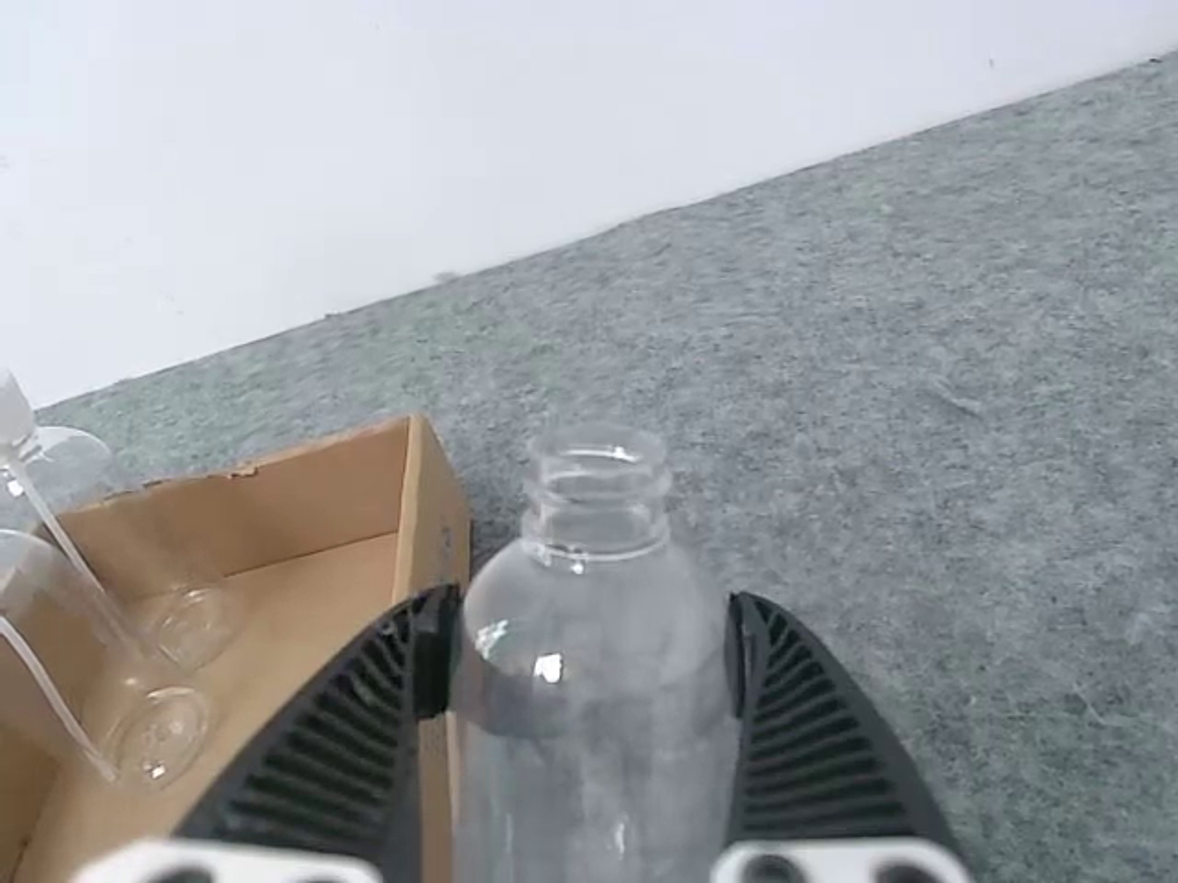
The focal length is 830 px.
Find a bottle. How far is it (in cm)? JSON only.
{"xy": [591, 694], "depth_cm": 10.9}
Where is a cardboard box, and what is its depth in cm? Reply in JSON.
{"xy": [328, 532], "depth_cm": 32.6}
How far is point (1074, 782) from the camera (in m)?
0.21
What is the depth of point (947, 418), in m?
0.31
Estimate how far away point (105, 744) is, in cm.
28.6
